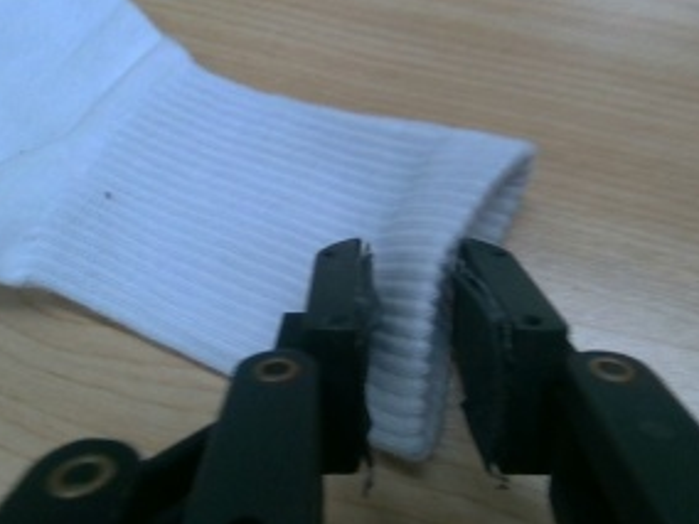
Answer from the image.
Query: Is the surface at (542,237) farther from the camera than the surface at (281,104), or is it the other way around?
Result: the surface at (281,104)
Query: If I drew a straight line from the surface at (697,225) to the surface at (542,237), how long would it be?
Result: 34 mm
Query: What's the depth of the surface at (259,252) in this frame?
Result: 117 mm
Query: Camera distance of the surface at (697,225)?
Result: 118 mm
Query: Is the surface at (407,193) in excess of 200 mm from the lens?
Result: no
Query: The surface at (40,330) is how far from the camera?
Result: 135 mm
